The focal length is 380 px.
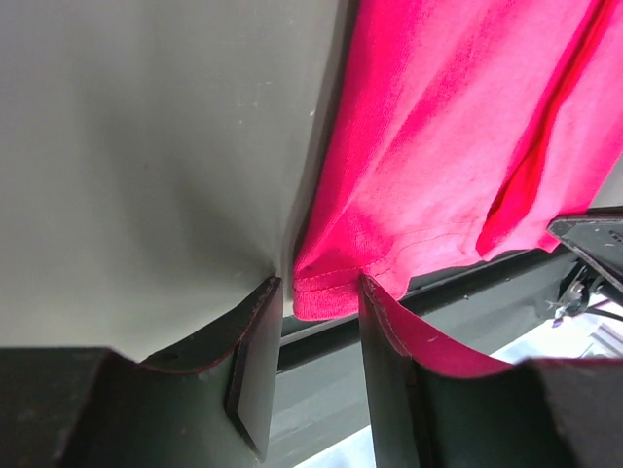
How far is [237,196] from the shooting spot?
0.377ft

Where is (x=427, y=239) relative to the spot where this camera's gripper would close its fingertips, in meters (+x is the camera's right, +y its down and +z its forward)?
(0.051, -0.017, 0.029)

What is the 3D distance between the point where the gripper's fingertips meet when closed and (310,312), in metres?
0.01

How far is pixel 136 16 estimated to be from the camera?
76 mm

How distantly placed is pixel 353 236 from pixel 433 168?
0.136 ft

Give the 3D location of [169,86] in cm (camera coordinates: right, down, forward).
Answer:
(-3.4, -3.4, 8.7)

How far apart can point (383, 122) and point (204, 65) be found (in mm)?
54

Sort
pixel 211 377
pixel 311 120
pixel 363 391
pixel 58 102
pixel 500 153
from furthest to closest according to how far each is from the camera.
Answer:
pixel 363 391 → pixel 500 153 → pixel 311 120 → pixel 58 102 → pixel 211 377

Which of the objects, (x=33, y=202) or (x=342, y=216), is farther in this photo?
(x=342, y=216)

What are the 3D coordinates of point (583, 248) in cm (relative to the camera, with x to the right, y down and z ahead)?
(18.2, 0.9, 25.6)

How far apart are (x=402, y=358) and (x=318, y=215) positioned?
70mm

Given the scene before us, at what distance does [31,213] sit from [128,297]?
0.04m

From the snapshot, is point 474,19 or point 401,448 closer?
point 401,448

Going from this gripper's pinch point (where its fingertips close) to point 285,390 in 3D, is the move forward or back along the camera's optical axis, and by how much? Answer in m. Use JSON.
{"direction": "forward", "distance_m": 0.051}

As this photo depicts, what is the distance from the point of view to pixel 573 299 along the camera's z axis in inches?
16.19

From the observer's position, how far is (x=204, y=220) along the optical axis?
0.375 ft

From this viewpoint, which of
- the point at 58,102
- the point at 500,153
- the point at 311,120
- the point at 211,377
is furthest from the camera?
the point at 500,153

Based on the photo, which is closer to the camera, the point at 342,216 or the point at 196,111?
the point at 196,111

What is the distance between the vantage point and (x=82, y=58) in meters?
0.08

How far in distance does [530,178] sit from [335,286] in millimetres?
120

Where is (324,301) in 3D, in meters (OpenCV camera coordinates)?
(0.003, 0.027, 0.153)

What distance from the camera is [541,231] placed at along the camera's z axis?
245 millimetres

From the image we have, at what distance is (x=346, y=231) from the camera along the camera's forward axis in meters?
0.14

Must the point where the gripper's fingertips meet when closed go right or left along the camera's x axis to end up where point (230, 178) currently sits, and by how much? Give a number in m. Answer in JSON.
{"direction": "left", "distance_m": 0.026}

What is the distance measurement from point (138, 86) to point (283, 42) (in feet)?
0.12

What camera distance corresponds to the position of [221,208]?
0.376 feet

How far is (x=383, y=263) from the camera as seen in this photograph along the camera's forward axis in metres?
0.16
